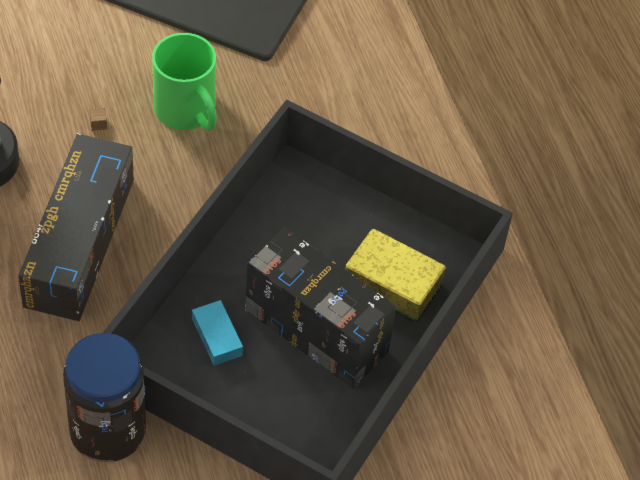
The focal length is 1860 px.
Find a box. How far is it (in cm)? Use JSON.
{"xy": [77, 227], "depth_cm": 207.2}
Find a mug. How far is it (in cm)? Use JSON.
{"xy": [191, 94], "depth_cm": 218.9}
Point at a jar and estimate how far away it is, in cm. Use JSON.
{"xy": [105, 397], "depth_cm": 187.1}
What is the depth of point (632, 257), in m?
3.25
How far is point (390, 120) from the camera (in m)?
2.27
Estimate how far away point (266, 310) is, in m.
2.06
